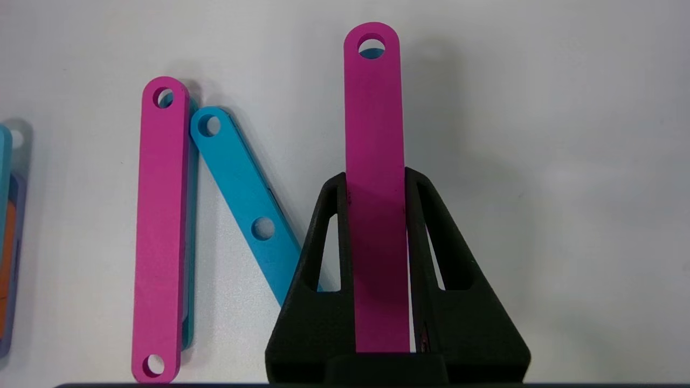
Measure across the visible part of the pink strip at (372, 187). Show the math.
Real size ≈ 2.0 cm
Edge pixels: (346, 188), (404, 186)
Size in the image = sqrt((404 - 346)^2 + (188 - 186)^2) = 58 px
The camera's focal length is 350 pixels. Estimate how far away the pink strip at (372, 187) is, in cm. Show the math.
Depth = focal length * real size / size in the image = 350 * 2.0 / 58 = 12.1 cm
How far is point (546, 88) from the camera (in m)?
0.151
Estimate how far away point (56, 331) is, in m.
0.160
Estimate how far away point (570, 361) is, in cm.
14.4
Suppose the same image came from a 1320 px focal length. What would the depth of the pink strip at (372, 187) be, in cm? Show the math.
Depth = focal length * real size / size in the image = 1320 * 2.0 / 58 = 45.5 cm
